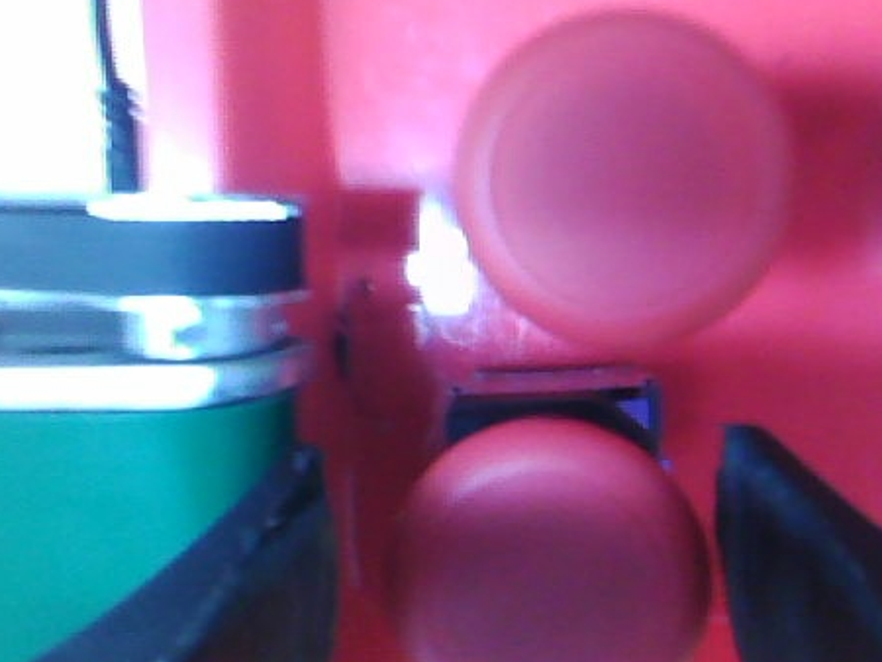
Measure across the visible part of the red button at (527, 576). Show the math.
True span ≈ 3.6 cm
Opposite edges: (394, 576), (708, 576)
Span in the image = 708 − 394 = 314 px
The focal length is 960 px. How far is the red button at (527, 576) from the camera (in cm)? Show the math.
Depth = focal length × true span / span in the image = 960 × 3.6 / 314 = 11.0 cm
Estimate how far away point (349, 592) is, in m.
0.18
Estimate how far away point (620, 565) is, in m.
0.11
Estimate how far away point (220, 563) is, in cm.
8.5
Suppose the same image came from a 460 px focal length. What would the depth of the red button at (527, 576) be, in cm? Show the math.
Depth = focal length × true span / span in the image = 460 × 3.6 / 314 = 5.3 cm
